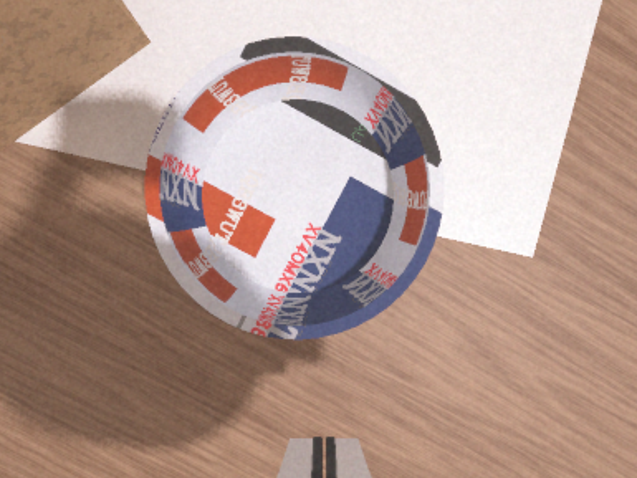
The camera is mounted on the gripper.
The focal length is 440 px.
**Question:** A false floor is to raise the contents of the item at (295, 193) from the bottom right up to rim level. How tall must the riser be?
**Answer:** 3 cm

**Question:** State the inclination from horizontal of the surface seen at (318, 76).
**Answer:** 76 degrees

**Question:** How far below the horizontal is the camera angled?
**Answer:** 88 degrees

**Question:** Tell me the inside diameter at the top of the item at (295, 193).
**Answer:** 9 cm

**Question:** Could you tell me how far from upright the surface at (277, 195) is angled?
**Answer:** 90 degrees

